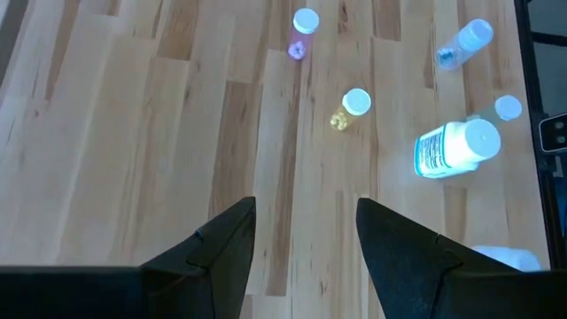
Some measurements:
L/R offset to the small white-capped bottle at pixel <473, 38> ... Right by 0.20 meters.
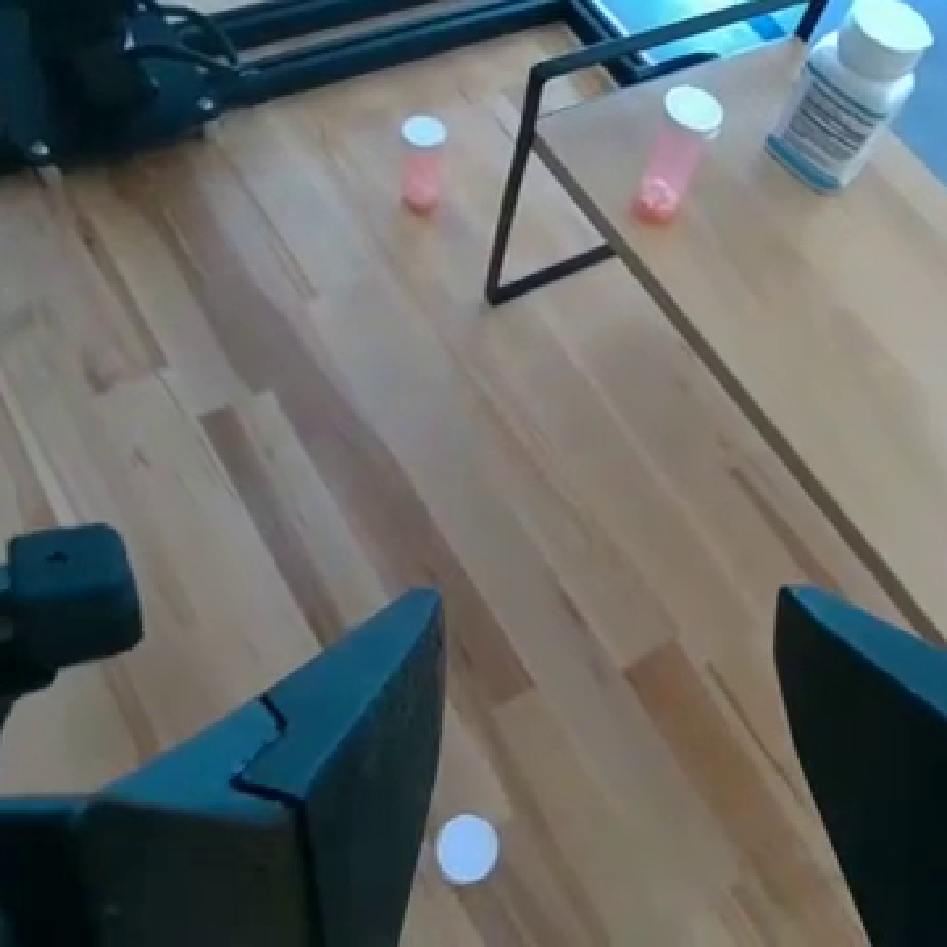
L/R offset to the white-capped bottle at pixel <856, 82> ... Right by 0.14 meters.
